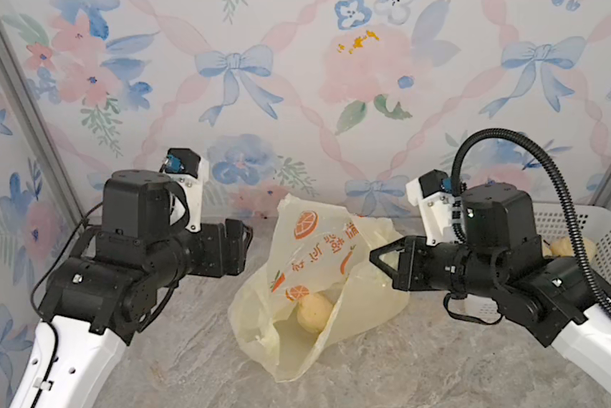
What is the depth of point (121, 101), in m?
1.038
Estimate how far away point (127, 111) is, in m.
1.054
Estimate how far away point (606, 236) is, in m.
1.107
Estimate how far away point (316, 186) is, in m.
1.207
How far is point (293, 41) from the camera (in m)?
0.957
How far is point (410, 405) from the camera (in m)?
0.955
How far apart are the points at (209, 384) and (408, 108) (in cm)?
65.8
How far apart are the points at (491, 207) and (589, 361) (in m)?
0.173
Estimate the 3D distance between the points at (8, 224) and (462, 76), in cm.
89.0
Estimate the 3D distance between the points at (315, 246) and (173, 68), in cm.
42.5
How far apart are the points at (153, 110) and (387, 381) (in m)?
0.691
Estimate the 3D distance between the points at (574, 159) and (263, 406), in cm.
83.3
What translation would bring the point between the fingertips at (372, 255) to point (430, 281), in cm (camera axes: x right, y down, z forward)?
5.9, 3.4, -8.8
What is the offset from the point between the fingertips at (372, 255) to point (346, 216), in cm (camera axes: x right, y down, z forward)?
-2.8, -6.4, 8.7
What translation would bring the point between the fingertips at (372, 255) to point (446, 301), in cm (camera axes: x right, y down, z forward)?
8.0, 5.9, -8.3
